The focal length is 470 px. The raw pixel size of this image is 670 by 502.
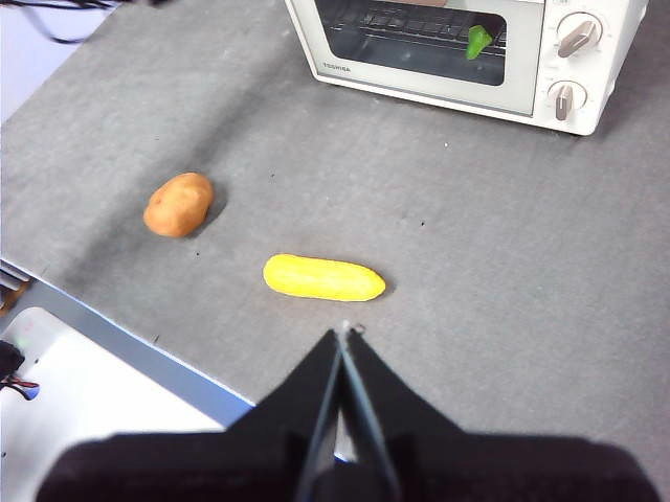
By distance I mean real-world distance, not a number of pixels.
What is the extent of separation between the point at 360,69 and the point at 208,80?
28.3 cm

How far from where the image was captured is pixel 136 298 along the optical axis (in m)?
0.580

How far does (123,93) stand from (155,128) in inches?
4.87

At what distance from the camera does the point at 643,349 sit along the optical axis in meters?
0.419

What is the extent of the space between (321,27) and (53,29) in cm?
59.4

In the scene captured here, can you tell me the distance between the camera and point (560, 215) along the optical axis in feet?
1.640

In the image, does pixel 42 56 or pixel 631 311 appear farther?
pixel 42 56

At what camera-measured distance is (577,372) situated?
42.3 cm

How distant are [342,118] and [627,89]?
0.346 metres

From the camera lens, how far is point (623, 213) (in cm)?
48.5

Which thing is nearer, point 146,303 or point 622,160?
point 622,160

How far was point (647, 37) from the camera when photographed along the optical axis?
58.7cm

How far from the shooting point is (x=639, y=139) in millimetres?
521

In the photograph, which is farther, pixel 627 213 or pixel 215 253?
pixel 215 253

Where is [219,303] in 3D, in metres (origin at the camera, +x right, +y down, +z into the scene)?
(-0.144, 0.063, 0.549)

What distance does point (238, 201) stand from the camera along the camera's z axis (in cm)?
61.8

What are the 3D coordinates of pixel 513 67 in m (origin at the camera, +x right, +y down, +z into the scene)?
(0.173, -0.185, 0.482)
